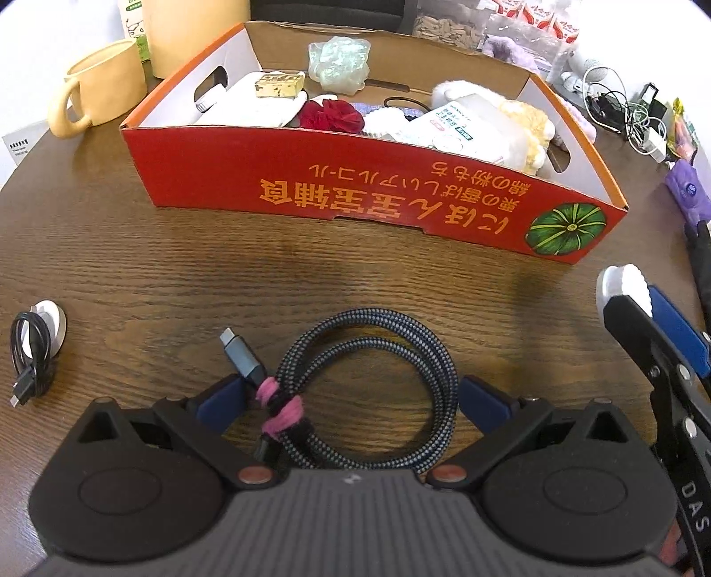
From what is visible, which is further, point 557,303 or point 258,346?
point 557,303

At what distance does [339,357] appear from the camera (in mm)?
170

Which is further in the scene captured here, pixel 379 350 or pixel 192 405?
pixel 379 350

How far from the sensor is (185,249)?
19.2 cm

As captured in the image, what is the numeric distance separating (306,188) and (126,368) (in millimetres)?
148

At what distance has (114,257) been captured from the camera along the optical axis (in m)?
0.18

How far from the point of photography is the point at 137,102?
0.28m

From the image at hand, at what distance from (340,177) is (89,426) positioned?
16.5 cm

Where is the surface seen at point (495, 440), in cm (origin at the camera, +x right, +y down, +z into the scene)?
(3.5, 3.5, 7.0)

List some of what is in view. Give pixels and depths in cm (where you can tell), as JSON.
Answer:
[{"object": "red scrunchie", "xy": [329, 116], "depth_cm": 20.9}, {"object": "table", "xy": [178, 275], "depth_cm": 18.3}, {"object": "red box", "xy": [338, 178], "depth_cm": 17.7}, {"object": "pink tie", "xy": [280, 409]}]

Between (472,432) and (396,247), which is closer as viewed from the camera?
(472,432)

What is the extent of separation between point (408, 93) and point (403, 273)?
0.25 m

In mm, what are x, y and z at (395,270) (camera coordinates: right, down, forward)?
(25, -16, 201)

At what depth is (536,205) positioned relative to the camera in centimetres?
17.6

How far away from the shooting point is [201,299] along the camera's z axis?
0.582 feet

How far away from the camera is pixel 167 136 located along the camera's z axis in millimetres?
149

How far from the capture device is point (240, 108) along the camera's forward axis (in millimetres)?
201

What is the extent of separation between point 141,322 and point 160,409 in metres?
0.11
